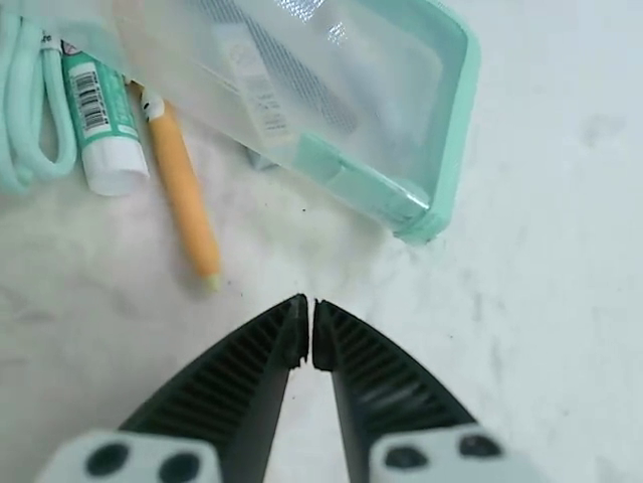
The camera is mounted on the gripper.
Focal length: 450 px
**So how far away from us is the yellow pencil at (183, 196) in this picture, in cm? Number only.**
16.0

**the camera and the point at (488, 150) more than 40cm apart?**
No.

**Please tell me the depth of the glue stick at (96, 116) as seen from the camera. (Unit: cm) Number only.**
14.8

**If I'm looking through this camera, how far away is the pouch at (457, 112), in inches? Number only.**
7.3

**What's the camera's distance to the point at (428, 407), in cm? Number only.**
8.8

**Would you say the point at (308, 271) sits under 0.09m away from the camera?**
No.

